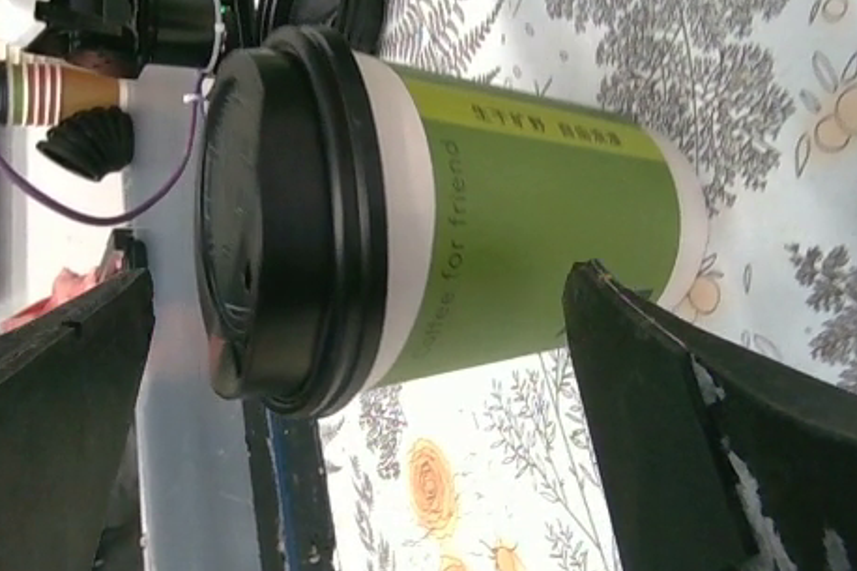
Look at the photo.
### gripper has to go right for the lid seen at (292, 201)?
A) Yes
B) No
B) No

### tool tip to the cup seen at (395, 221), distance please
A) 0.018m
B) 0.032m
A) 0.018m

